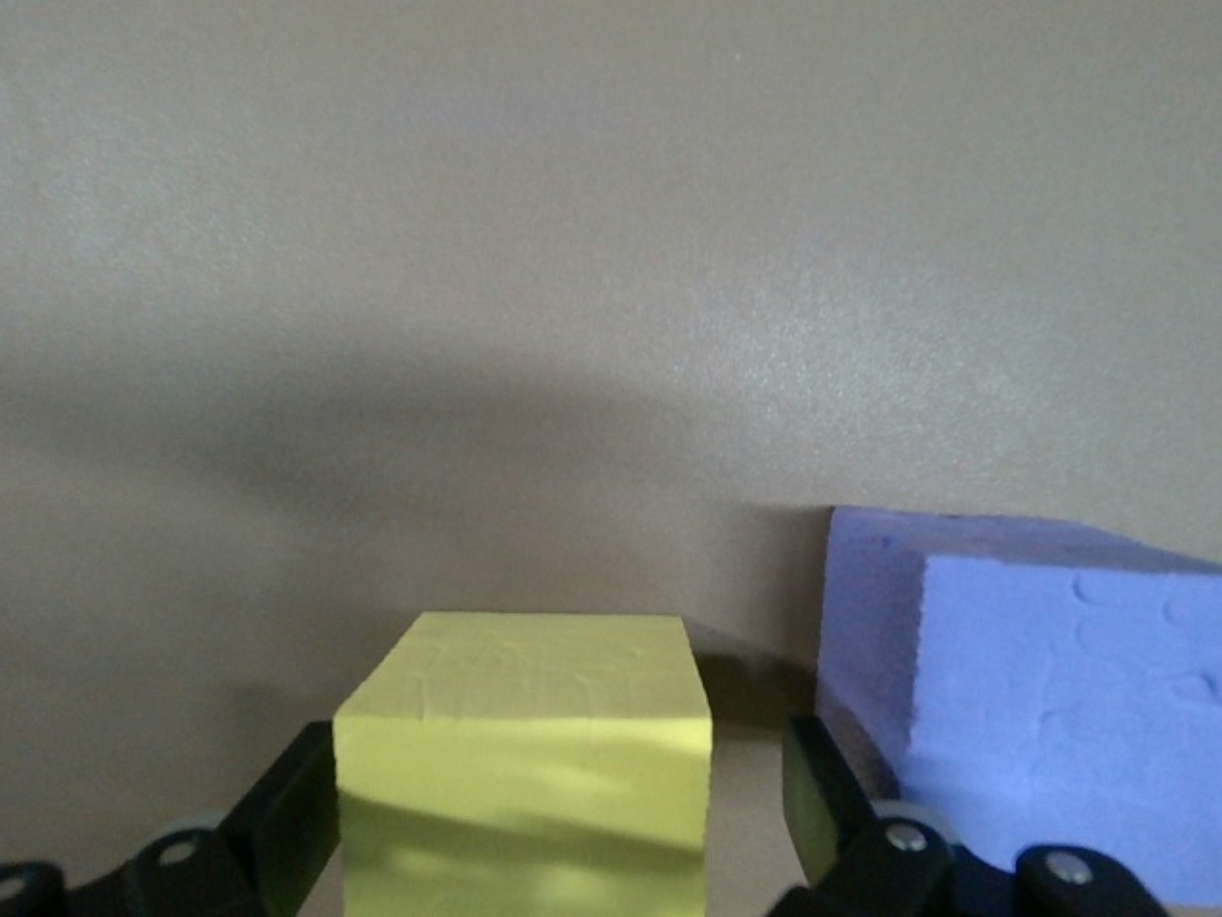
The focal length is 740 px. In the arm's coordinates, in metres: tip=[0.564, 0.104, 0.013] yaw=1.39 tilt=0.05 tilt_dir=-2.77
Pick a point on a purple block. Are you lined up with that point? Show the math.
Purple block: at (1020, 669)
Spot straight below the gripper: (567, 730)
Offset right in the image ≈ 0.079 m
Offset up in the image ≈ 0.028 m
Image right, in the arm's axes = (cos(yaw), sin(yaw)) = (cos(1.39), sin(1.39)) = (0.180, 0.984)
Image up, in the arm's axes = (-sin(yaw), cos(yaw)) = (-0.984, 0.180)
Move = offset right × image right + offset up × image up = 0.079 × (0.180, 0.984) + 0.028 × (-0.984, 0.180) = (-0.013, 0.083) m
Goal = tip + move = (0.564, 0.104) + (-0.013, 0.083) = (0.551, 0.187) m
Length of the move = √((-0.013)² + 0.083²) = 0.084 m
Lined up (within 0.02 m)? 0.084 ≥ 0.02, so no
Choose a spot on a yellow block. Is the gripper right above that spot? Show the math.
Yellow block: at (524, 753)
Spot straight below the gripper: (567, 730)
Offset right in the image ≈ -0.003 m
Offset up in the image ≈ 0.017 m, after correcting for the viewing angle (in raw pixels, the point is below the landing spot)
Image right, in the arm's axes = (cos(yaw), sin(yaw)) = (cos(1.39), sin(1.39)) = (0.180, 0.984)
Image up, in the arm's axes = (-sin(yaw), cos(yaw)) = (-0.984, 0.180)
Move = offset right × image right + offset up × image up = -0.003 × (0.180, 0.984) + 0.017 × (-0.984, 0.180) = (-0.017, 0.000) m
Goal = tip + move = (0.564, 0.104) + (-0.017, 0.000) = (0.547, 0.104) m
Length of the move = √((-0.017)² + 0.000²) = 0.017 m
Lined up (within 0.02 m)? 0.017 < 0.02, so yes
